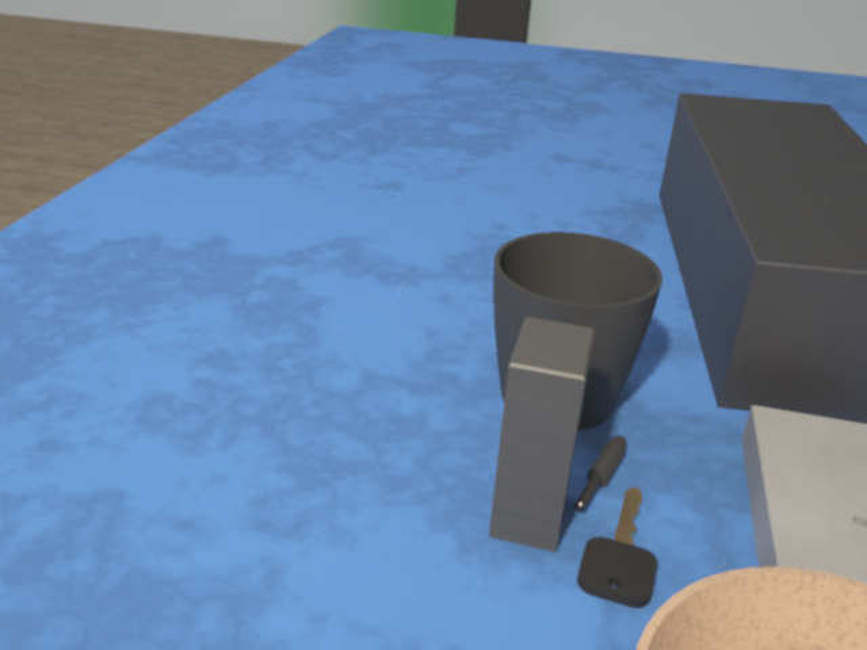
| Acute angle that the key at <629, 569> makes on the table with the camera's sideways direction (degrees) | 71 degrees |
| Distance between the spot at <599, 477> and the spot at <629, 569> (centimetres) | 4.1 cm |
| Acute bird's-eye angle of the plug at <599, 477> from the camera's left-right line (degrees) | 61 degrees |
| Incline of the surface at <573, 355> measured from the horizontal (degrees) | 0 degrees |
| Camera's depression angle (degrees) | 30 degrees |
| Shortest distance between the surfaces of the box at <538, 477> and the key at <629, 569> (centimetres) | 0.9 cm |
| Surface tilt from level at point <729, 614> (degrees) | 65 degrees |
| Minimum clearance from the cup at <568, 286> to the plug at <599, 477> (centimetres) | 1.1 cm |
